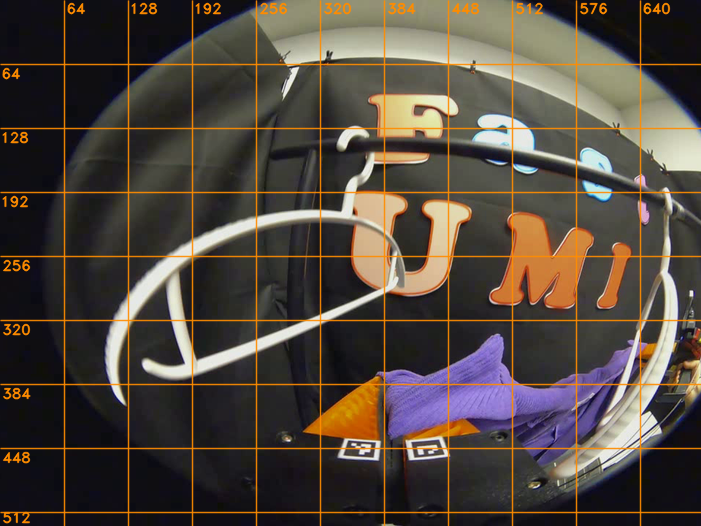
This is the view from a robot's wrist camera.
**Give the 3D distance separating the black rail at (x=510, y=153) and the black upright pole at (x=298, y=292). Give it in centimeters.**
22.8cm.

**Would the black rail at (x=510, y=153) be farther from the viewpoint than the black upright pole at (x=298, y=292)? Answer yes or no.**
No.

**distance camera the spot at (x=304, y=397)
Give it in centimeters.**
23.4cm.

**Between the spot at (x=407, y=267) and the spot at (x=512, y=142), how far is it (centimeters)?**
54.8cm.

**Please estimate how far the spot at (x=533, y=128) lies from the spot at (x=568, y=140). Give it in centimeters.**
15.7cm.

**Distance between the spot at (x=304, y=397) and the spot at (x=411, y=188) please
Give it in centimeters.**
56.7cm.

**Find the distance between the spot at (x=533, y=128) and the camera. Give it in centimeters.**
45.2cm.

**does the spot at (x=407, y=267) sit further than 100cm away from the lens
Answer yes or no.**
No.

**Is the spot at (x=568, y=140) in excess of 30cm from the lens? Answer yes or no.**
Yes.

